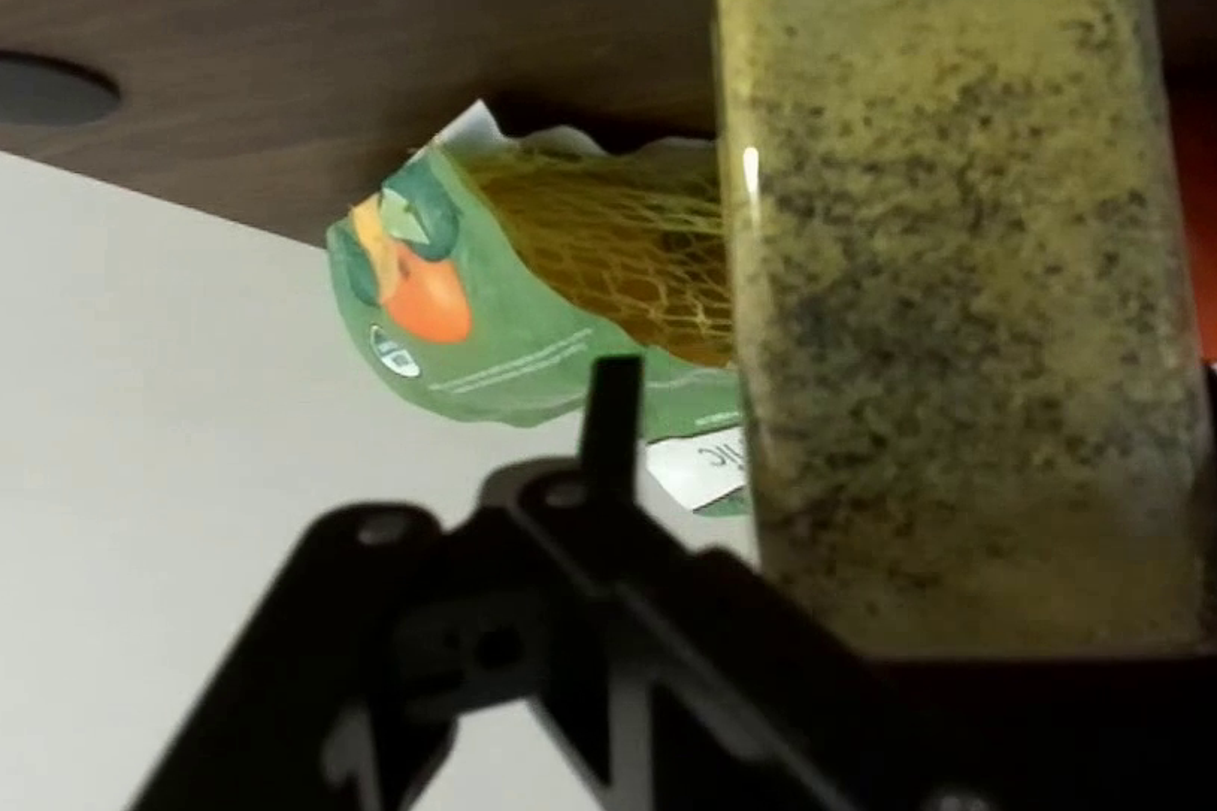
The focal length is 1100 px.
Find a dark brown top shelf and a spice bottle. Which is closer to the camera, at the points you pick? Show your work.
Dark brown top shelf: at (335, 26), depth: about 18.4 cm
Spice bottle: at (963, 263), depth: about 14.0 cm
Compare the depths: 14.0 < 18.4
Closer to the camera: spice bottle
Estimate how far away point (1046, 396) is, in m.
0.137
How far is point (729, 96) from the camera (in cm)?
14.9
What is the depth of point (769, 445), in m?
0.141
